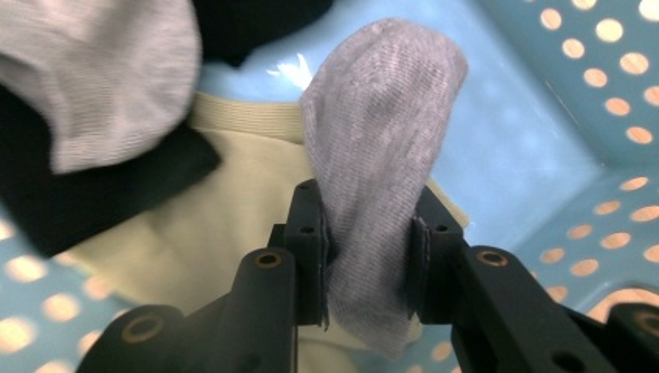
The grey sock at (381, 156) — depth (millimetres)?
85mm
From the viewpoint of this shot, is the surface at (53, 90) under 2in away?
no
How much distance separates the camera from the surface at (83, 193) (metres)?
0.116m
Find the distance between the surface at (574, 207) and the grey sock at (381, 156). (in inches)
4.9in
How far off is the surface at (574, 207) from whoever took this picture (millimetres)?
155mm
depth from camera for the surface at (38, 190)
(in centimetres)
11.0cm
